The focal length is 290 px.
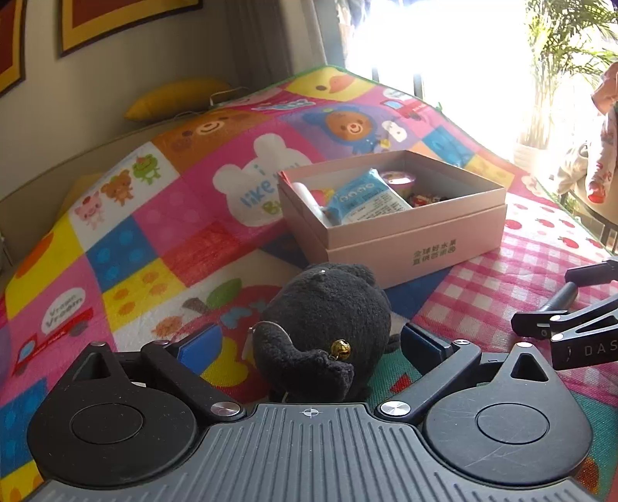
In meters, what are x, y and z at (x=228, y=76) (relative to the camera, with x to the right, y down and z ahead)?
(-0.350, -0.783, 1.058)

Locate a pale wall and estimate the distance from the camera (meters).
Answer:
(115, 89), 0.873 meters

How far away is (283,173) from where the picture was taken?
0.336 meters

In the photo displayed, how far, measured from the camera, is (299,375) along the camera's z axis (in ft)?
0.312

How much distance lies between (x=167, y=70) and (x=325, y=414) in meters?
1.353

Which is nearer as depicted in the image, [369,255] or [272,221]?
[369,255]

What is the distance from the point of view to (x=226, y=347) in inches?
8.18

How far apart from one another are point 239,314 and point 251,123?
1.171 ft

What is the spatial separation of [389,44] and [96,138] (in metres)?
2.802

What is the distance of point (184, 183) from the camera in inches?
15.81

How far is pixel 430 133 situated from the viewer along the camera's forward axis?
0.513m

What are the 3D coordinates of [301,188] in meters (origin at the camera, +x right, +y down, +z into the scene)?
(-0.009, -0.079, 0.337)

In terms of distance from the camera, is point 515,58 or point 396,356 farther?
point 515,58

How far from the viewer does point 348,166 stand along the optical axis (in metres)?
0.380

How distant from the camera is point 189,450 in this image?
4.6cm

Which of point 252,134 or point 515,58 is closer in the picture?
point 252,134

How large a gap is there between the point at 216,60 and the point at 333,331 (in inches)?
51.60

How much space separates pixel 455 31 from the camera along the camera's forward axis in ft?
5.025
